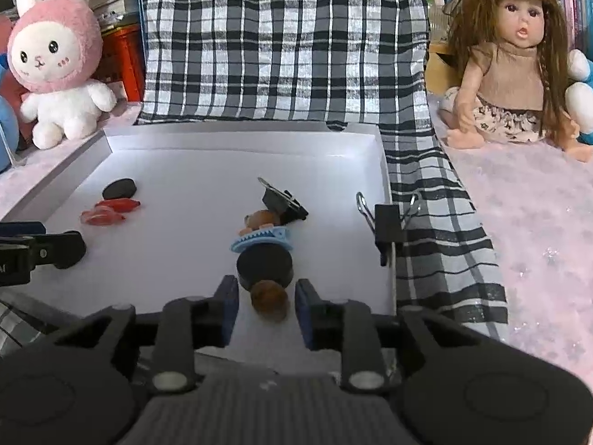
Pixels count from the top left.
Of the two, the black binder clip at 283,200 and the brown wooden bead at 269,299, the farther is the black binder clip.
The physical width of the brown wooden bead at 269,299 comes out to 1.9 cm.
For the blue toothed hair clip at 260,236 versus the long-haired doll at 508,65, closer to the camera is the blue toothed hair clip.
